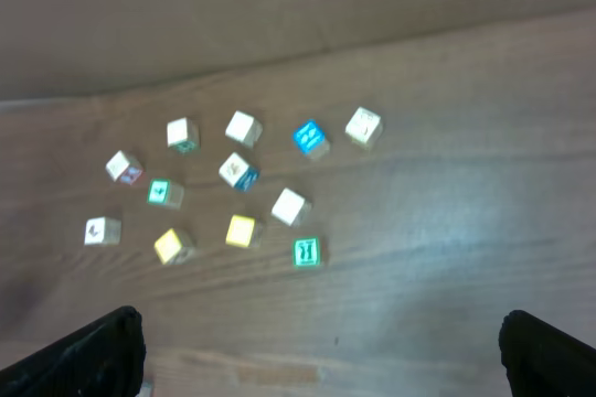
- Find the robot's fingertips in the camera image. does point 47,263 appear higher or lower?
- In the camera image, point 47,263 appears higher than the robot's fingertips.
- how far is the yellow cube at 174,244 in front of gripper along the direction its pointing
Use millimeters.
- That'd be 293 mm.
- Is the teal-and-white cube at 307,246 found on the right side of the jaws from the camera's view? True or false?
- false
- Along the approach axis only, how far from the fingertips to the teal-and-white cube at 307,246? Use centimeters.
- 25.5 cm from the fingertips.
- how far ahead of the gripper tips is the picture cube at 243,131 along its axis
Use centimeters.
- 36.3 cm or so.
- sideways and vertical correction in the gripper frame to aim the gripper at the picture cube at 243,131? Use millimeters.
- To center the picture cube at 243,131 on the tool axis, the gripper moves 109 mm to the left and 39 mm down.
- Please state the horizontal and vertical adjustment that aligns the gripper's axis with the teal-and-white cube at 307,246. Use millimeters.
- It's 26 mm to the left and 137 mm down.
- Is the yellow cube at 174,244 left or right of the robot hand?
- The yellow cube at 174,244? left.
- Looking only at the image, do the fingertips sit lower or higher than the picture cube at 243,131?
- In the image, the fingertips appear lower than the picture cube at 243,131.
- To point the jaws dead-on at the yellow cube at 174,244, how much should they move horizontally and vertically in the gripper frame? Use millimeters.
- The alignment correction needed for the yellow cube at 174,244 in gripper coordinates is 188 mm to the left and 159 mm down.
